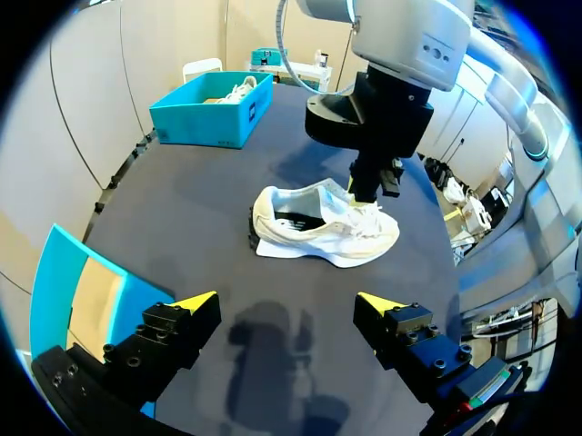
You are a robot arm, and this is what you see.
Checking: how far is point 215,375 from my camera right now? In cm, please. 21.6 centimetres, roughly.
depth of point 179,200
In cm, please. About 38.4 centimetres from the camera.
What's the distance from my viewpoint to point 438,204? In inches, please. Roughly 19.2 inches.
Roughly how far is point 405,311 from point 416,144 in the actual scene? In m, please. It's about 0.155 metres.
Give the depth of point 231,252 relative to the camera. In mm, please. Depth: 337 millimetres.
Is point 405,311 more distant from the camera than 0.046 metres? yes
